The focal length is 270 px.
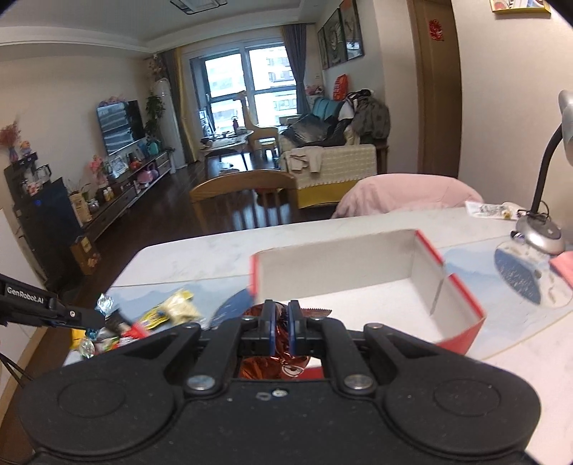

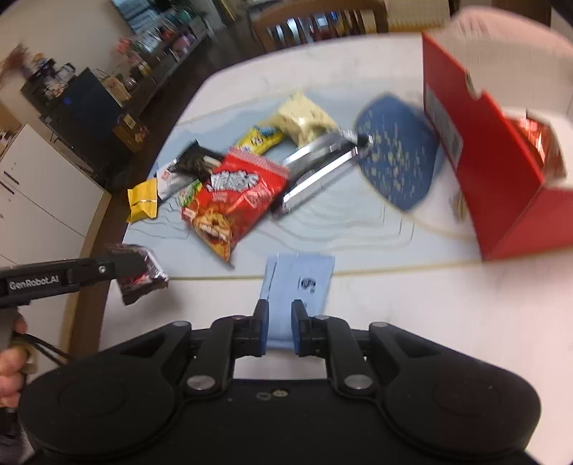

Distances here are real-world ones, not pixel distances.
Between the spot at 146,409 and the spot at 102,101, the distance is 8 ft.
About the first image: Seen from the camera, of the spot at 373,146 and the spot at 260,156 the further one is the spot at 260,156.
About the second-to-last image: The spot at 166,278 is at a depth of 2 ft.
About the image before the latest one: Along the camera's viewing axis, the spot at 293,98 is 14 ft out.
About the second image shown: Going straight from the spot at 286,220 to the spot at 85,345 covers 6 ft.
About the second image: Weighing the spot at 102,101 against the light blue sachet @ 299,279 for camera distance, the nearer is the light blue sachet @ 299,279.
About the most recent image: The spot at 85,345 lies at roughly 4 ft from the camera.
